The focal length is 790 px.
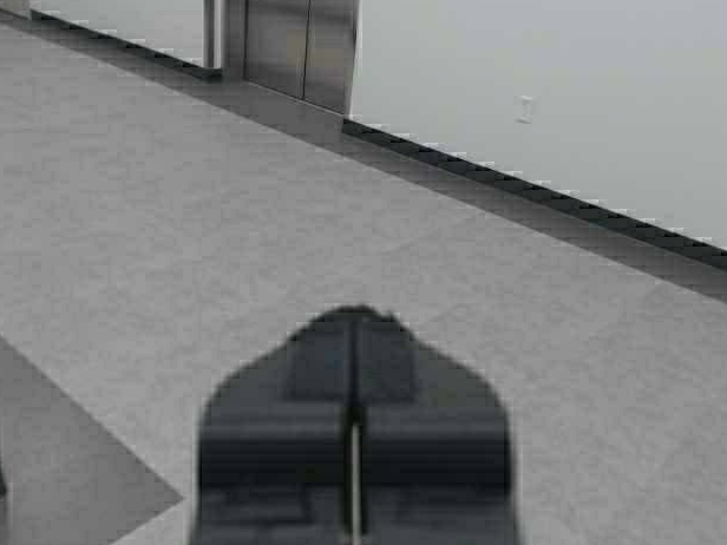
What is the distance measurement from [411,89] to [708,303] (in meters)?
1.784

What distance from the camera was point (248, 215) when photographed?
2921 millimetres

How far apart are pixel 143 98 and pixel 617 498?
3.300 metres

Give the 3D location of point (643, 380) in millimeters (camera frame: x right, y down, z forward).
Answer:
(792, 306, 2202)

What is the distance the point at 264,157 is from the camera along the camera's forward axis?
3.534 m

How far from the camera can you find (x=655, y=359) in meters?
2.328

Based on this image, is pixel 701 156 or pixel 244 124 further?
pixel 244 124

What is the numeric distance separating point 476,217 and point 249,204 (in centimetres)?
91.7

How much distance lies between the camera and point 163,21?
4.774 meters

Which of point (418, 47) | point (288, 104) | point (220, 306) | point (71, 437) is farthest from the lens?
point (288, 104)

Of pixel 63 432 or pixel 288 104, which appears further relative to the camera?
pixel 288 104

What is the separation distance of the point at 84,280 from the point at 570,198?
204.6 centimetres

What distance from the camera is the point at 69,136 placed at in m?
3.489

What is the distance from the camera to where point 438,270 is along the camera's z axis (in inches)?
105.42

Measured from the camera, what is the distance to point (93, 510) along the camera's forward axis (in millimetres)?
1529

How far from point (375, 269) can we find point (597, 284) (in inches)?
31.30

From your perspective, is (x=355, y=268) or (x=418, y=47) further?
(x=418, y=47)

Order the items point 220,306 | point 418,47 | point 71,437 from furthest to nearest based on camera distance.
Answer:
point 418,47, point 220,306, point 71,437

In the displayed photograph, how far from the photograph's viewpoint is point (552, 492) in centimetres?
171.9

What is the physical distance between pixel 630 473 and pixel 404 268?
3.596 feet

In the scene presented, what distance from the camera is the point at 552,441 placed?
188.7cm

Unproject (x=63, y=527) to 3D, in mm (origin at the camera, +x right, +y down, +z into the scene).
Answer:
(-574, 489, 1481)

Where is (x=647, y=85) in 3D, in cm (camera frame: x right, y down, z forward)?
(109.7, -72.4, 304.7)
